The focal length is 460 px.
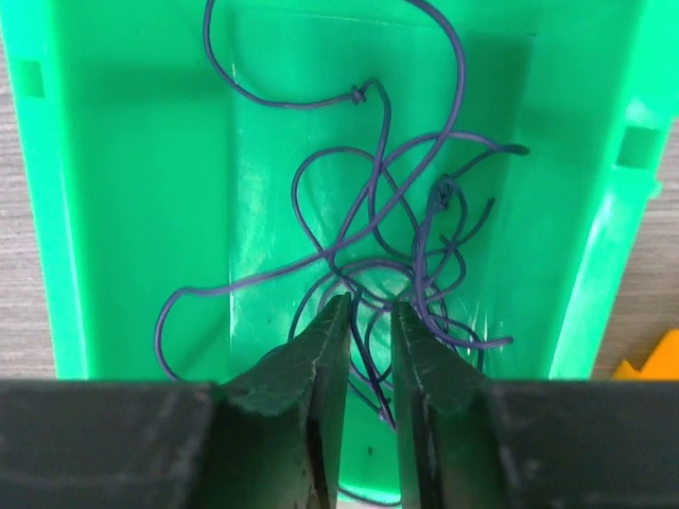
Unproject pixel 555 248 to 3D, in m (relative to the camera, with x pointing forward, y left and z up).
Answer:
(0.094, -0.046, 0.001)

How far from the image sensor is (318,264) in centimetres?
17.5

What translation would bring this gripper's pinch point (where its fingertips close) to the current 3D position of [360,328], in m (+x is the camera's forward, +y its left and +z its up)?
(0.029, 0.001, -0.011)

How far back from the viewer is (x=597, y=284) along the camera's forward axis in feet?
0.271

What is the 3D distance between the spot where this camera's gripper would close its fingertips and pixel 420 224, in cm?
3.6

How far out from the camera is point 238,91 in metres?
0.154

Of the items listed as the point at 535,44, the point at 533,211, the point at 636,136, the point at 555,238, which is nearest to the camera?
the point at 636,136

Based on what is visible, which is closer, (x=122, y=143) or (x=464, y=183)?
(x=122, y=143)

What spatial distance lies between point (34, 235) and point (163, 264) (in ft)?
0.318

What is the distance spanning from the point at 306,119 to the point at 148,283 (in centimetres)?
7.3

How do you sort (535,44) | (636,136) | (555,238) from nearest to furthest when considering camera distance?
(636,136) → (555,238) → (535,44)

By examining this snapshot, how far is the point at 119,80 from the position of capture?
10.6cm

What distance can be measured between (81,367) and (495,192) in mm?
131

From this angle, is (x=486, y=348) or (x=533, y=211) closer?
(x=533, y=211)

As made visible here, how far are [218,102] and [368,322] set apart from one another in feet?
0.308

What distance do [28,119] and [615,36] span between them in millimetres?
110

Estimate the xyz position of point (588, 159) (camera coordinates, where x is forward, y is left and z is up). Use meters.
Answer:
(0.082, -0.047, 0.018)

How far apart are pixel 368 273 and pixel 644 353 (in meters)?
0.112

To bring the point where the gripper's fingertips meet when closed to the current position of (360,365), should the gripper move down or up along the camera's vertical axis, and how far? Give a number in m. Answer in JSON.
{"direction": "down", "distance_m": 0.026}

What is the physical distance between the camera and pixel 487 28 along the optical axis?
0.460ft

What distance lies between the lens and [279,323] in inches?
7.34

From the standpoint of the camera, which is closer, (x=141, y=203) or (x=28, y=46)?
(x=28, y=46)

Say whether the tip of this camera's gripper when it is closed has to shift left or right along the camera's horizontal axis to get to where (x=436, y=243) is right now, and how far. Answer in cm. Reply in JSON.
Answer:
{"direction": "right", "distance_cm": 2.5}

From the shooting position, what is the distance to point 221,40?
144 millimetres

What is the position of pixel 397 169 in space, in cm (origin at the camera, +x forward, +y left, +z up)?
(15.7, -2.0, 2.9)

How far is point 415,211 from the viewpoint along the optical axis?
0.160 metres

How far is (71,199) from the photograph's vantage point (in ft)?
0.326
